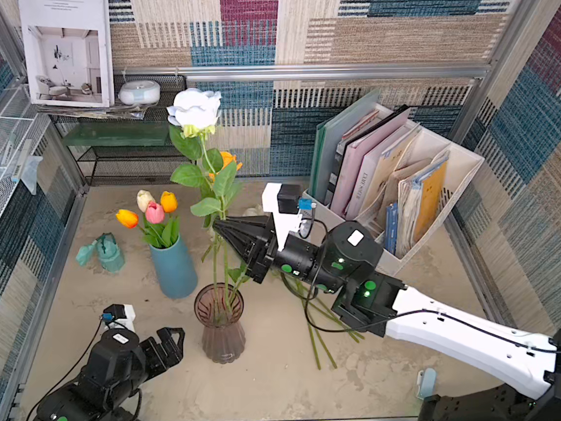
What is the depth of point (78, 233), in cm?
110.8
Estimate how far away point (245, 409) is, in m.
0.80
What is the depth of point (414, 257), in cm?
104.2
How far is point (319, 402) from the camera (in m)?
0.81
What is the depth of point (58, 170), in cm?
114.5
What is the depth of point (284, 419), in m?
0.79
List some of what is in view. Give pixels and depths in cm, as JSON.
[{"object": "blue cylindrical vase", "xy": [172, 260], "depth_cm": 81.3}, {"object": "orange red tulip", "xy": [129, 219], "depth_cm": 74.3}, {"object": "pink book", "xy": [348, 177], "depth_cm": 93.4}, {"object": "green folder", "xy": [320, 176], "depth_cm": 101.0}, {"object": "teal small watering can", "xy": [105, 251], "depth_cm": 95.5}]
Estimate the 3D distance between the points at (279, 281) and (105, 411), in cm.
55.5
